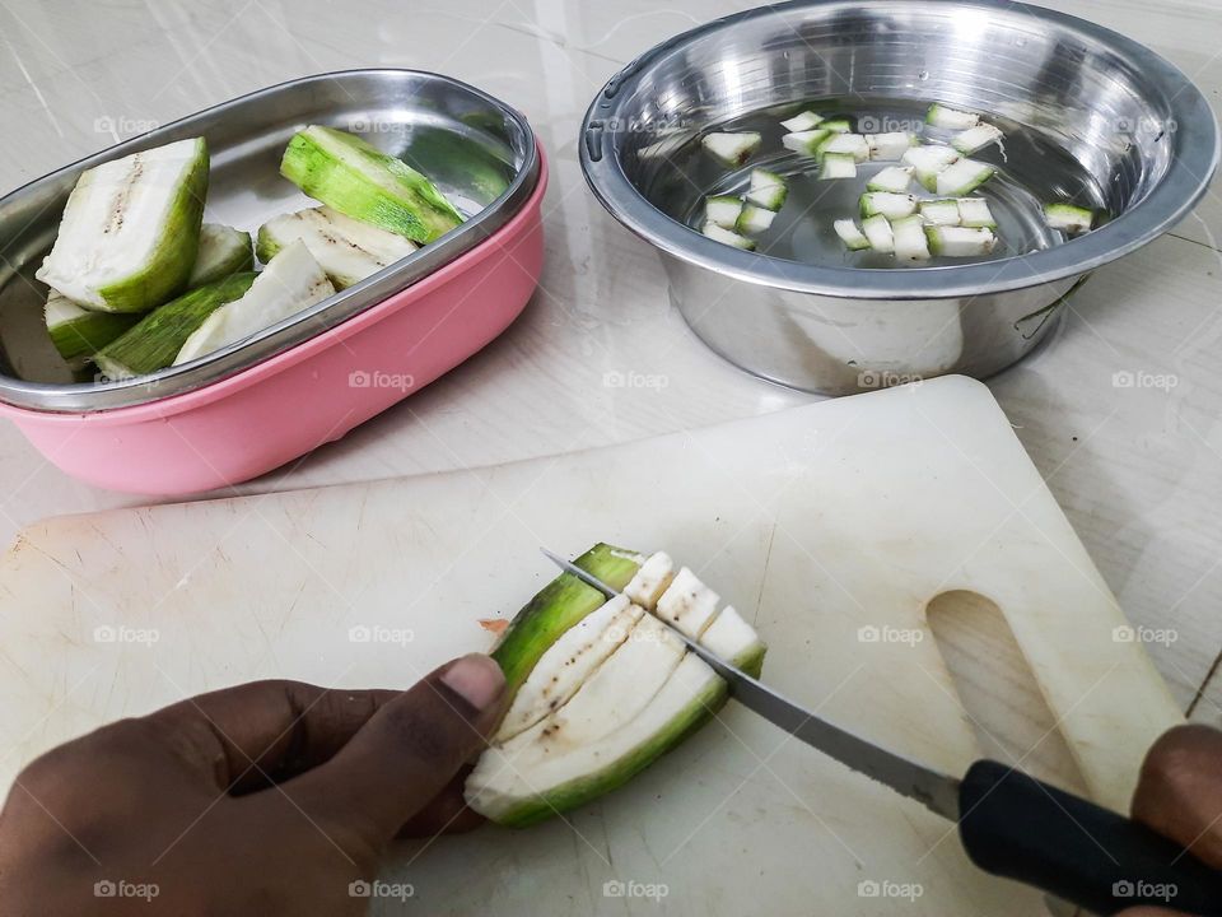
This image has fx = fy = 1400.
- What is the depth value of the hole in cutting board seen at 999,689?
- Approx. 40.4 centimetres
